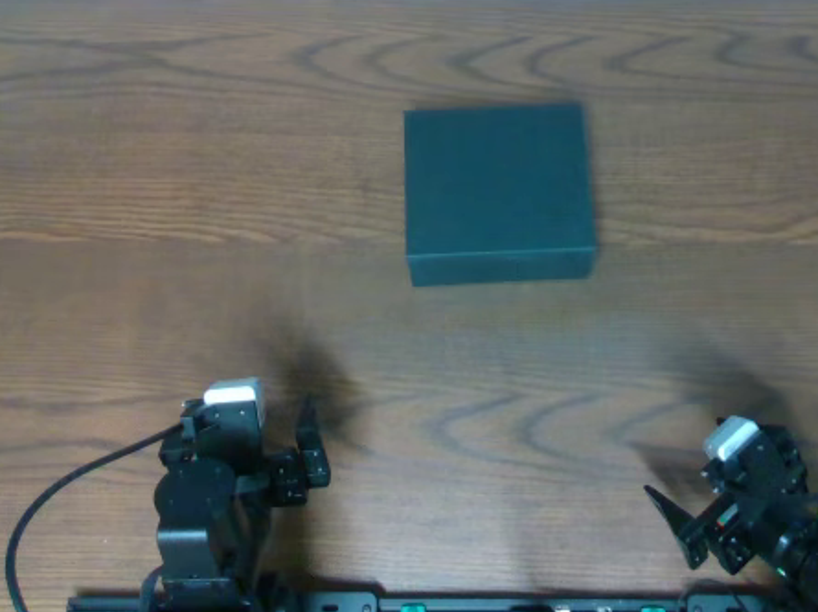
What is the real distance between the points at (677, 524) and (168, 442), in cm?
44.2
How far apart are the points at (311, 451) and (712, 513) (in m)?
0.350
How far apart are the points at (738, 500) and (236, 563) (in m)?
0.408
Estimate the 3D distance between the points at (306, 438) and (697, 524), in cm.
34.4
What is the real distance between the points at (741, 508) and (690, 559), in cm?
6.5
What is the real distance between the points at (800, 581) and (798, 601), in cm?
3.3
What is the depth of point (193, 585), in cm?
60.6
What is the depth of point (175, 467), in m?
0.617
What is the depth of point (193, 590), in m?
0.610
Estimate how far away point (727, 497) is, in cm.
71.2
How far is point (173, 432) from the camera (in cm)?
73.6
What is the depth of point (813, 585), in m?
0.654
